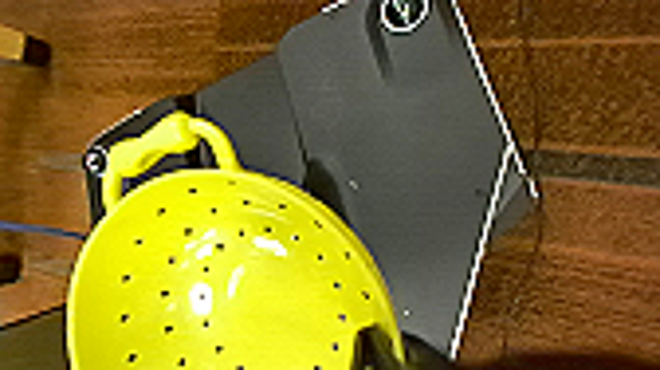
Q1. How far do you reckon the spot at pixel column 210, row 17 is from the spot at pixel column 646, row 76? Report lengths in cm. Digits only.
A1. 86.7

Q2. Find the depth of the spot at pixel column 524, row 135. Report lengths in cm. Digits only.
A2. 61.3

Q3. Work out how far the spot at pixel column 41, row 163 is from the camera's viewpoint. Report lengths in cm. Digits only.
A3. 107.2

